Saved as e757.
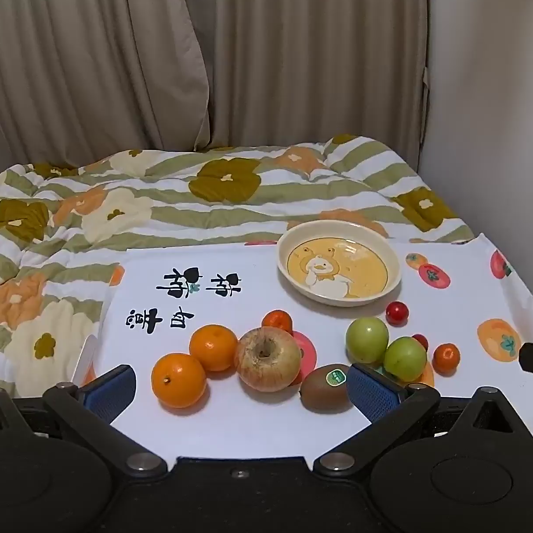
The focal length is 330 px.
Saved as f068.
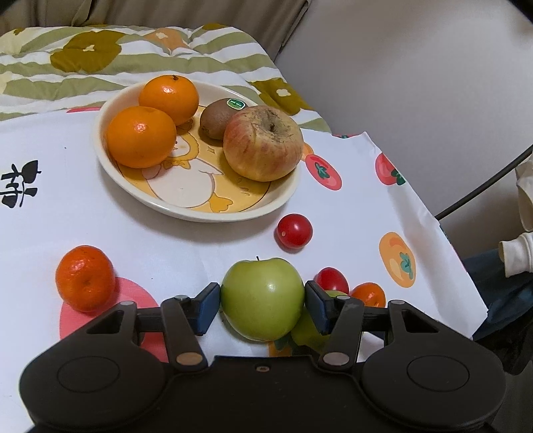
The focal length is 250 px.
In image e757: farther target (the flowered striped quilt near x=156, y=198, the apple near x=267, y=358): The flowered striped quilt.
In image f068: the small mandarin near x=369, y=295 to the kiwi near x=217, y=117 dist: 22cm.
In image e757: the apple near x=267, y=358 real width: 7cm.
